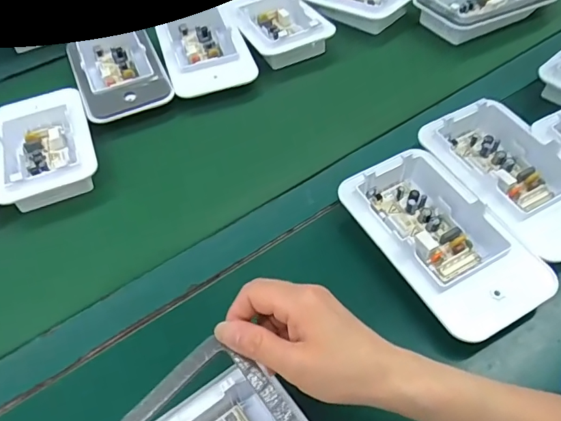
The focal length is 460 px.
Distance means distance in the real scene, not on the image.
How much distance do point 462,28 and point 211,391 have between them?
0.524 m

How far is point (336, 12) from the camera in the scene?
26.17 inches

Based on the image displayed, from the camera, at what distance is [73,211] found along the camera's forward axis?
0.484 metres

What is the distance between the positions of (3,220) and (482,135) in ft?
1.637

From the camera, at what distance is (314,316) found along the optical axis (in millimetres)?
263

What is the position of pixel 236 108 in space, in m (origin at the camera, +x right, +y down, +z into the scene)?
(-0.053, -0.122, 0.566)

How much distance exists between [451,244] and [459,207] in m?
0.039

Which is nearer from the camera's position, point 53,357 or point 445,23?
point 53,357

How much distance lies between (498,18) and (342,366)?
525 millimetres

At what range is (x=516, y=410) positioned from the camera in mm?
245

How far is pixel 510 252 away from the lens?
14.94 inches

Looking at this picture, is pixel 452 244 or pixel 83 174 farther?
pixel 83 174

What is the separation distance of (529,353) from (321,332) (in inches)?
7.60

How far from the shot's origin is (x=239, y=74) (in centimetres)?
57.1

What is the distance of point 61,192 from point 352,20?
449mm

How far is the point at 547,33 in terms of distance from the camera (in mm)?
644

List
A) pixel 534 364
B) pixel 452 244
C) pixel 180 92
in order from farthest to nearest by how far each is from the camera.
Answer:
pixel 180 92 > pixel 452 244 > pixel 534 364

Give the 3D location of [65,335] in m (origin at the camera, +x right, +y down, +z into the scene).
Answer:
(-0.176, 0.103, 0.373)

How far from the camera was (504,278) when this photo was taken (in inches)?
14.44

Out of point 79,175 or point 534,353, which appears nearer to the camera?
point 534,353

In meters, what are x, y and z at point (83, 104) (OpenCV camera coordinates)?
(-0.230, -0.123, 0.543)

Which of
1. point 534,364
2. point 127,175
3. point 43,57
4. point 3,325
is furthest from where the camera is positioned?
point 43,57

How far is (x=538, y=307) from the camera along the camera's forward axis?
14.38 inches
